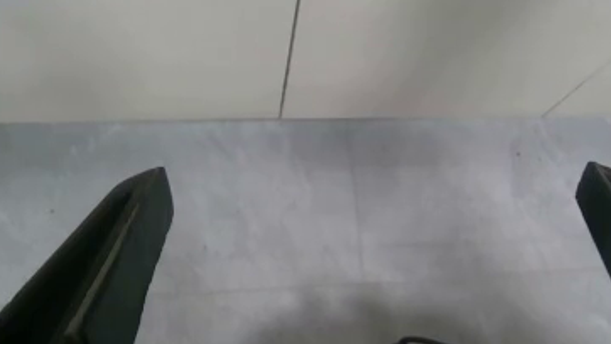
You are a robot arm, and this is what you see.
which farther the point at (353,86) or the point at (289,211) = the point at (289,211)
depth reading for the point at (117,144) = 87 cm
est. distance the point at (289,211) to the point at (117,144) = 28 cm
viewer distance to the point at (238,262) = 83 cm
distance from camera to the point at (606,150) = 96 cm
